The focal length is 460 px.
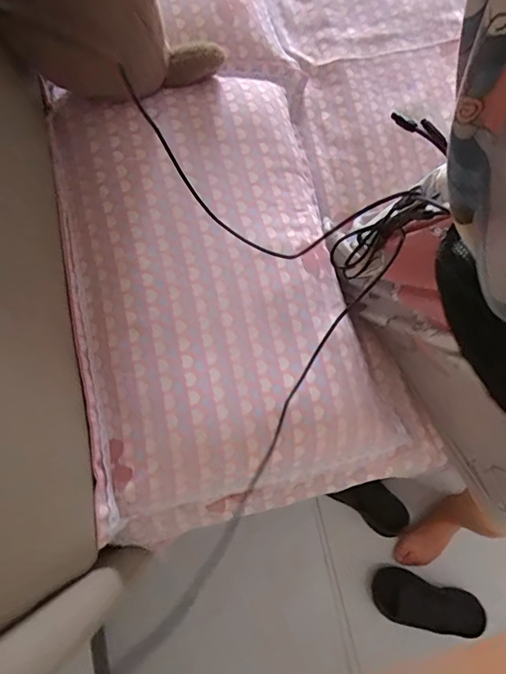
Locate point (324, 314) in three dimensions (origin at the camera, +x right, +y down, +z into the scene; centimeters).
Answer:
(10.2, -3.2, 65.8)

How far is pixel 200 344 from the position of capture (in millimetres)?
605

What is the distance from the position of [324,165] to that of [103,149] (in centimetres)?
38.3

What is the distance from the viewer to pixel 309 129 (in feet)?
2.773

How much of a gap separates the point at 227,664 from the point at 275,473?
58.5 centimetres

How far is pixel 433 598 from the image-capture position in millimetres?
1023

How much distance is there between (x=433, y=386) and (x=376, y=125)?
19.68 inches

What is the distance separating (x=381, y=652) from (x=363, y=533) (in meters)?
0.232

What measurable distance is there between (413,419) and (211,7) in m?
0.749

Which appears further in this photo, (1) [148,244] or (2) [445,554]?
(2) [445,554]

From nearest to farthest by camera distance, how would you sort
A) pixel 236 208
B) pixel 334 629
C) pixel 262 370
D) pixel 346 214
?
pixel 262 370 < pixel 236 208 < pixel 346 214 < pixel 334 629

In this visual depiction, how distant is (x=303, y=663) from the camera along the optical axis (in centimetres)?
95.8

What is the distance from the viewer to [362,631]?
997 millimetres

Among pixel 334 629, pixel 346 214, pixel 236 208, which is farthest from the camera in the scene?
pixel 334 629

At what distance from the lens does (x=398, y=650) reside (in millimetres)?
969

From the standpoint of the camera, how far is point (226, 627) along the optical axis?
0.972 m

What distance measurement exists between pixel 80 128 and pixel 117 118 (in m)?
0.055

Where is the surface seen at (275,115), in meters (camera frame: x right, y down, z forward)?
(0.038, -0.364, 0.756)

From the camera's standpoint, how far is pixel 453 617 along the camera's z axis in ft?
3.275

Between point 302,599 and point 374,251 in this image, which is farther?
point 302,599

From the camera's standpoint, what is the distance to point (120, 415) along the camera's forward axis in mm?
591

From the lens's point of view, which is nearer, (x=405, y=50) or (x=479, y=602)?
(x=405, y=50)

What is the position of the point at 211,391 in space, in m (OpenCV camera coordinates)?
(-0.052, 0.069, 0.588)
